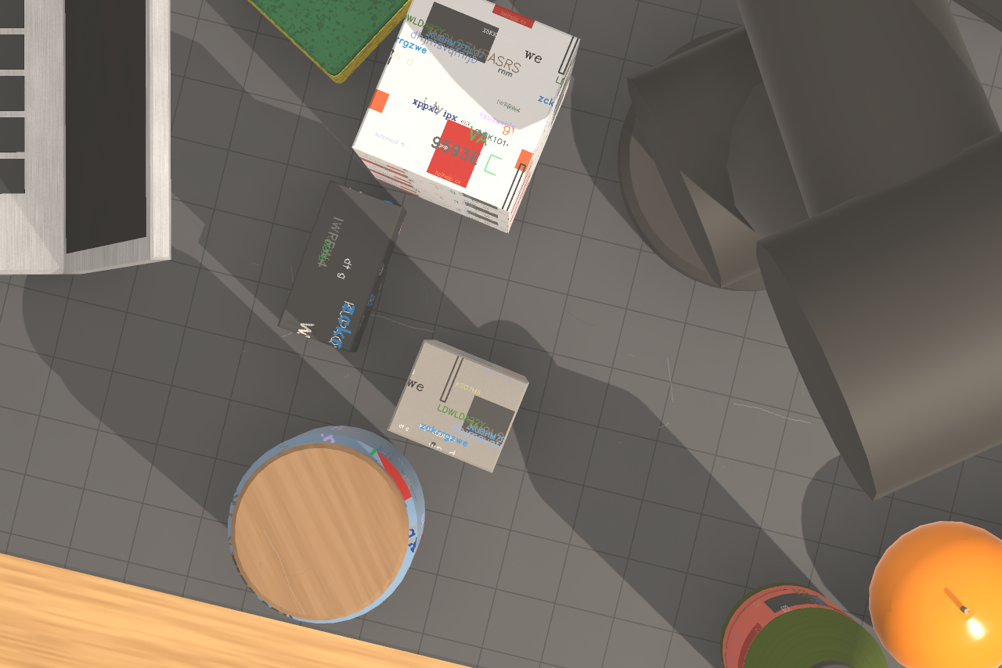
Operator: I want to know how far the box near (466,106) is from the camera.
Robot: 97.6 centimeters
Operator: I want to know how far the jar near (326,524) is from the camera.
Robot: 104.2 centimeters
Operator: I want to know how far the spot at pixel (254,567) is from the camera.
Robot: 104.2 centimeters
